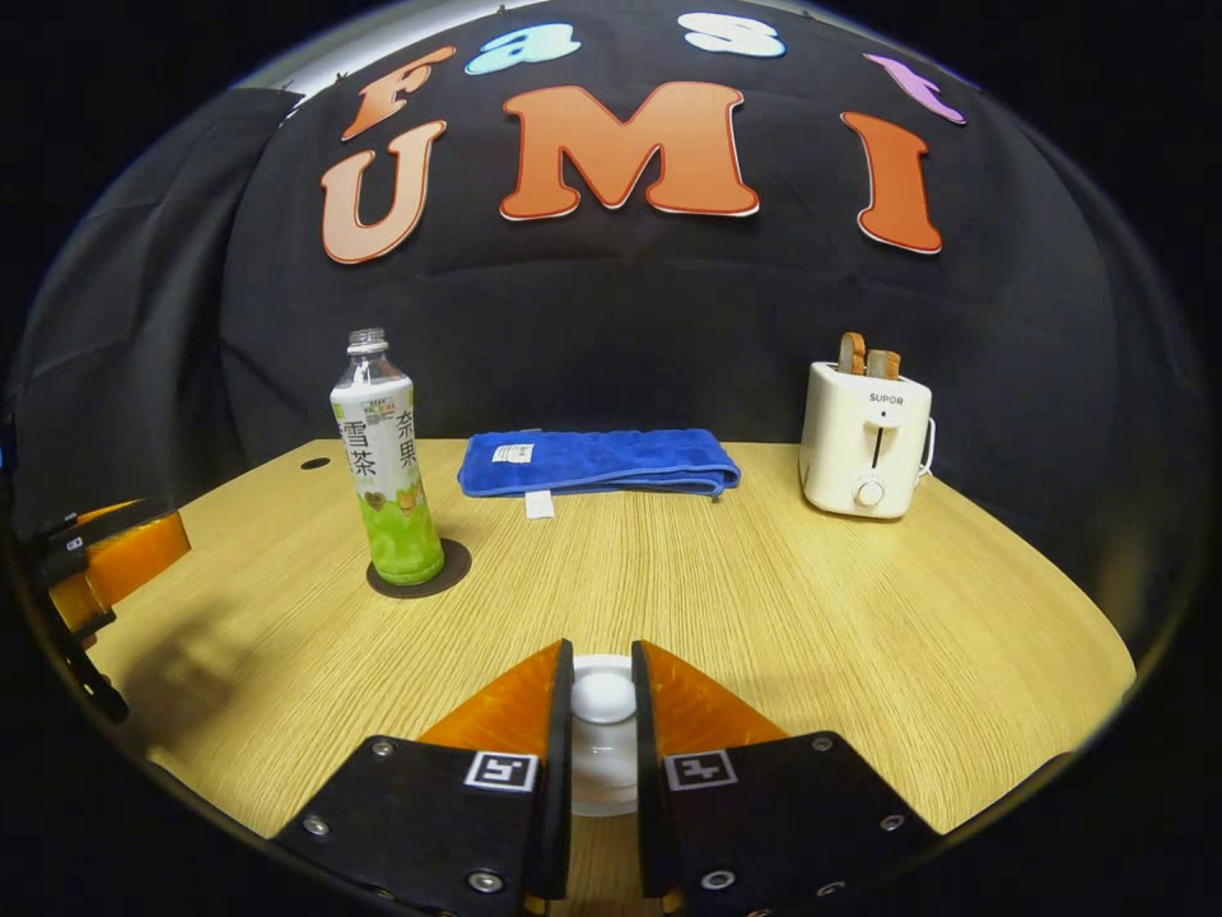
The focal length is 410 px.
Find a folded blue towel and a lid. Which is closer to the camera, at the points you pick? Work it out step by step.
Folded blue towel: at (593, 461), depth ≈ 52.4 cm
Lid: at (602, 697), depth ≈ 11.7 cm
Depths: 11.7 < 52.4
Closer to the camera: lid
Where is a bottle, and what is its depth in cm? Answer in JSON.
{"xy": [387, 459], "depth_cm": 26.7}
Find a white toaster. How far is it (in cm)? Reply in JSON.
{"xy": [864, 437], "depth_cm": 34.9}
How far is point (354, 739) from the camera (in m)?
0.146
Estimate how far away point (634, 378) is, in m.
0.598
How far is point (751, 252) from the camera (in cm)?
47.5
